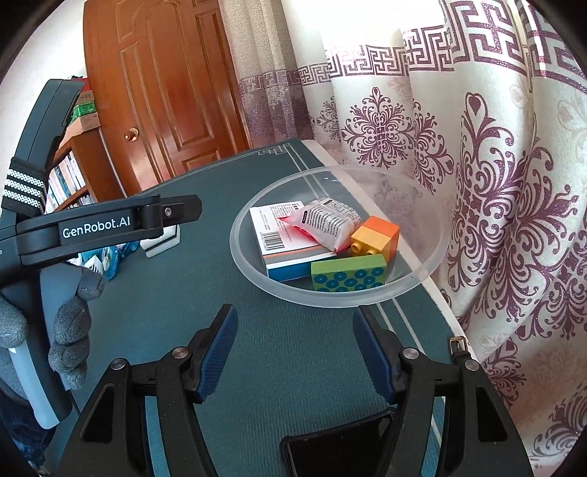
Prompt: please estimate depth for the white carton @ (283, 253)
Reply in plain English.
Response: Approximately 196 mm.

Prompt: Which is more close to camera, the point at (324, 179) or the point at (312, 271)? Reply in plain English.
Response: That would be the point at (312, 271).

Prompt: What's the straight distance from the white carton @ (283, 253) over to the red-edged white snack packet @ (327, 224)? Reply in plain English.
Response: I get 46 mm.

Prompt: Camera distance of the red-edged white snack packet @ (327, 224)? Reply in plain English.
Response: Somewhere near 192 mm.

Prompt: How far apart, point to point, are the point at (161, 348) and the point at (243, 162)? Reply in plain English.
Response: It comes to 445 mm.

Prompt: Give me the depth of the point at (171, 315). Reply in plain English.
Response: That's 205 mm.

